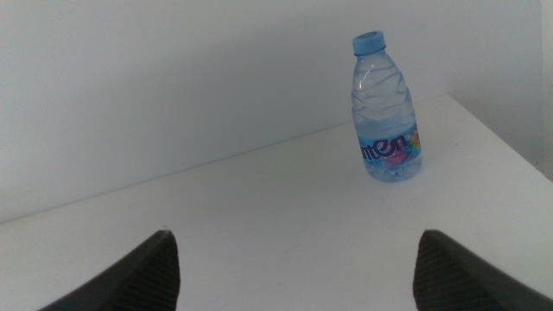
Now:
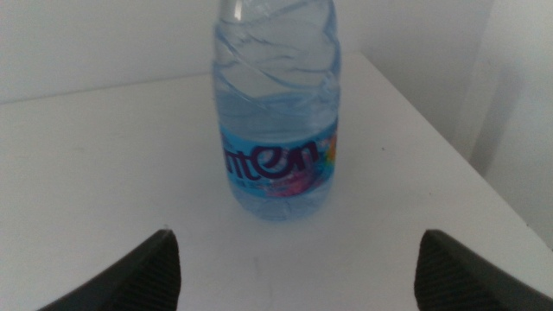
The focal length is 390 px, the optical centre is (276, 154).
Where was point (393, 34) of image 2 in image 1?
[470, 78]
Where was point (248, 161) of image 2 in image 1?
[372, 149]
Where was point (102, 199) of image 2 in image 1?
[304, 184]
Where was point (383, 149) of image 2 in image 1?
[456, 145]
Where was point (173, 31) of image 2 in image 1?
[326, 101]
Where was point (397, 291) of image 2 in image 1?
[453, 201]
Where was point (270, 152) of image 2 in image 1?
[382, 142]
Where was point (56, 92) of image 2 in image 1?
[266, 144]
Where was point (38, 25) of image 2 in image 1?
[259, 109]
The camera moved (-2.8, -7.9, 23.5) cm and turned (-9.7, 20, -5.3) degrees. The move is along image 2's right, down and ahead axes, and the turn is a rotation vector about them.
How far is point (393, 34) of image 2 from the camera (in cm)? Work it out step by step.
Match in image 1: (470, 78)
Lens distortion: small
Without the rotation = (470, 78) rotated by (9.7, -20, 5.3) degrees = (333, 29)
Disparity in x = 333 - 393 = -60 px
Pixels from centre = 333 - 276 = 57 px
Depth = (focal length * move right - pixels from centre * move ahead) / disparity = (390 * (-2.8) - 57 * 23.5) / (-60) = (-1092 - 1339.5) / (-60) = -2431.5 / (-60) = 40.5 cm
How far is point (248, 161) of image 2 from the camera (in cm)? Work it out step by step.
Match in image 1: (372, 149)
Lens distortion: small
Without the rotation = (372, 149) rotated by (9.7, -20, 5.3) degrees = (237, 85)
Disparity in y = 85 - 161 = -76 px
Pixels from centre = 85 - 154 = -69 px
Depth = (focal length * move down - pixels from centre * move ahead) / disparity = (390 * (-7.9) - (-69) * 23.5) / (-76) = (-3081 - (-1621.5)) / (-76) = -1459.5 / (-76) = 19.2 cm
